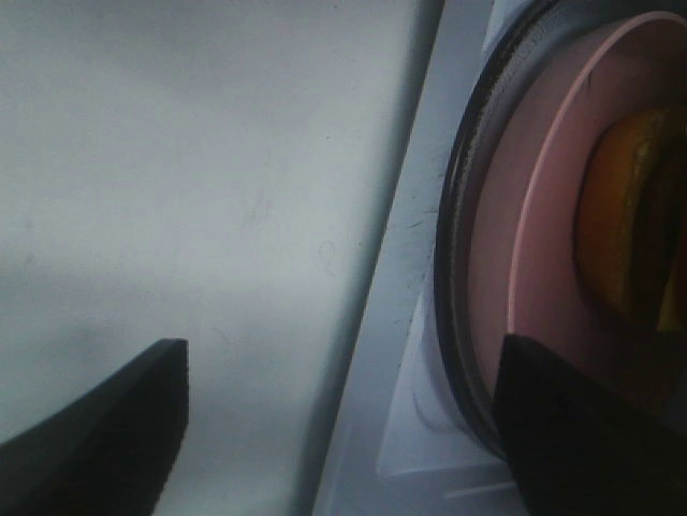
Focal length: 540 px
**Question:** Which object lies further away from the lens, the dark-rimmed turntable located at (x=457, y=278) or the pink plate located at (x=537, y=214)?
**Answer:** Probably the pink plate.

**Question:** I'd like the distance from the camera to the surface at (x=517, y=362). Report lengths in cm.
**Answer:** Approximately 10.9 centimetres.

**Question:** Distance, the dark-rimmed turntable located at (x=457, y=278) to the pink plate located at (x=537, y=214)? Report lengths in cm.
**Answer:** Looks like 6.3 centimetres.

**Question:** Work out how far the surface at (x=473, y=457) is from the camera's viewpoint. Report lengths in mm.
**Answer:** Depth: 251 millimetres.

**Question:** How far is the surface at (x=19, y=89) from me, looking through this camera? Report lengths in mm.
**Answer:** Somewhere near 161 millimetres.

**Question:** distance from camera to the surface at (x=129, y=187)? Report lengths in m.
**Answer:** Somewhere near 0.184 metres.

